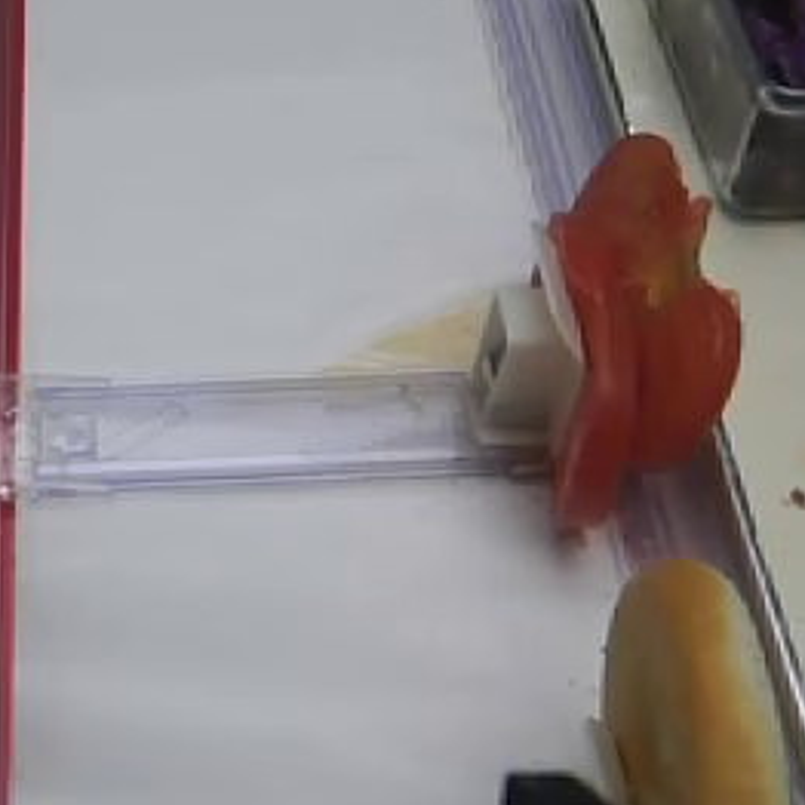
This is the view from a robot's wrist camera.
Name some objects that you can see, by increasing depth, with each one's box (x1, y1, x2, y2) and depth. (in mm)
red tomato slice: [550, 215, 639, 532]; 350 mm
red tomato slice: [630, 280, 740, 470]; 353 mm

